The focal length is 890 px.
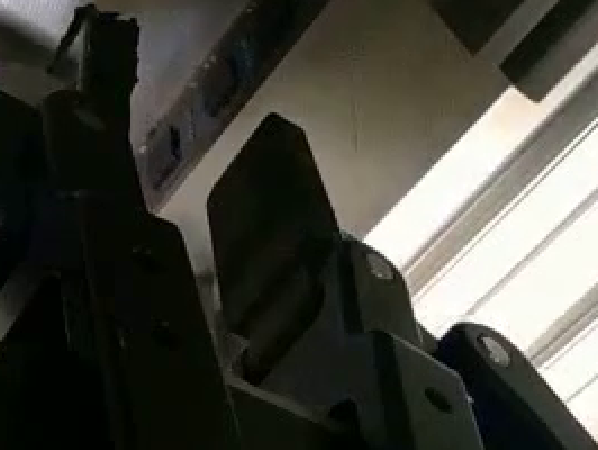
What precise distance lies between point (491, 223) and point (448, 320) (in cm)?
2.7

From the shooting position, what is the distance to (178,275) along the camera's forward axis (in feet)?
0.298

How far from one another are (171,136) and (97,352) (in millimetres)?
91

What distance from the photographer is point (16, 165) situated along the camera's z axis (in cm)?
10.0

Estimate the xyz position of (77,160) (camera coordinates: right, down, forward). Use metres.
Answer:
(-0.026, -0.008, 0.103)

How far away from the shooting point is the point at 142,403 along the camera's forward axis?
0.072 metres

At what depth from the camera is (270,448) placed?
3.34 inches

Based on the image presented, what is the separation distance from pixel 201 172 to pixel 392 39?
0.043 meters

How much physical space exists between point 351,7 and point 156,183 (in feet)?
0.158

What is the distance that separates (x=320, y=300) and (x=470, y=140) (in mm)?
84

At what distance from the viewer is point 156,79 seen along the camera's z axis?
0.538 feet

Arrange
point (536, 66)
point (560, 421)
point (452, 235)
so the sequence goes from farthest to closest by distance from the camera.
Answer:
point (452, 235), point (536, 66), point (560, 421)

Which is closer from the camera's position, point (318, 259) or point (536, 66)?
point (318, 259)

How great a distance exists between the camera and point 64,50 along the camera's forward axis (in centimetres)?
15.4

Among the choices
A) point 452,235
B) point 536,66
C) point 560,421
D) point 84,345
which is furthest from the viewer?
point 452,235

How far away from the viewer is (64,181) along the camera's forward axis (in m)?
0.097

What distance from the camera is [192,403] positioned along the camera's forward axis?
7.6 cm

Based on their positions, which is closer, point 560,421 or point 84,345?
point 84,345

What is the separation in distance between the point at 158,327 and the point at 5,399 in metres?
0.015

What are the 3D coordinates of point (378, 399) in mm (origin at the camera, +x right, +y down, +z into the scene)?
(8, 17, 93)

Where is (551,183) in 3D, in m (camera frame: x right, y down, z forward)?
(0.052, -0.009, 0.199)

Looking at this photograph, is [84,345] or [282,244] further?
[282,244]

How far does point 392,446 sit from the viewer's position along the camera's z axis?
8.6cm
